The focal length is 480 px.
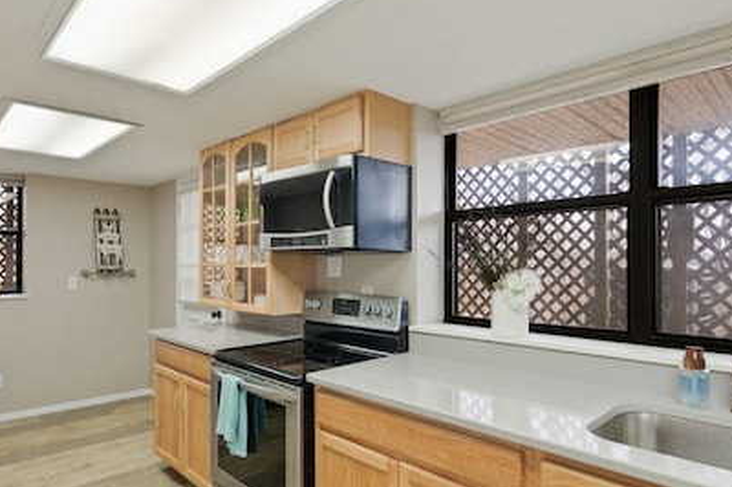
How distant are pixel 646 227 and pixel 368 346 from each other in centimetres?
134

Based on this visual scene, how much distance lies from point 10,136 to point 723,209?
3804mm

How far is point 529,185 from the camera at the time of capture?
2305mm

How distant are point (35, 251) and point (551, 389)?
174 inches

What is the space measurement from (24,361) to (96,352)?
1.84ft

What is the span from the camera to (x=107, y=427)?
3.85 metres

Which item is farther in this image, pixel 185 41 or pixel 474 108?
pixel 474 108

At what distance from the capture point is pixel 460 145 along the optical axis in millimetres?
2566

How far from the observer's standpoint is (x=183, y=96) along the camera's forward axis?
7.56ft

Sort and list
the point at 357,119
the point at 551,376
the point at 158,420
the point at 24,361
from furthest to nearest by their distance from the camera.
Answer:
the point at 24,361 > the point at 158,420 > the point at 357,119 > the point at 551,376

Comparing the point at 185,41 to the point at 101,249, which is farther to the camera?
the point at 101,249

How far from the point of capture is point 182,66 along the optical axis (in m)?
1.99

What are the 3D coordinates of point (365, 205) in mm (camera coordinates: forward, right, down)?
(2174, -5, -164)

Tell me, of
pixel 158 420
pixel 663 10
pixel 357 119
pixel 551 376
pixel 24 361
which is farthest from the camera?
pixel 24 361

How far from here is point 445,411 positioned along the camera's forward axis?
1441 millimetres

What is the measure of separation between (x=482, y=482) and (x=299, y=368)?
93cm

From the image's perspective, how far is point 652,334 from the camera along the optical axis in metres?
1.86

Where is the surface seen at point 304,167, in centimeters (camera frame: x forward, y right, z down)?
(234, -30, -36)

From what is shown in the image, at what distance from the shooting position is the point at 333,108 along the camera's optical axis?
237 centimetres

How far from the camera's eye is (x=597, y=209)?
6.73 ft

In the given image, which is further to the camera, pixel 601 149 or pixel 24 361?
pixel 24 361

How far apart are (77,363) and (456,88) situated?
4.22m

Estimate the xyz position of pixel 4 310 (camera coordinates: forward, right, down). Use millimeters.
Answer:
(4064, -3090, 579)
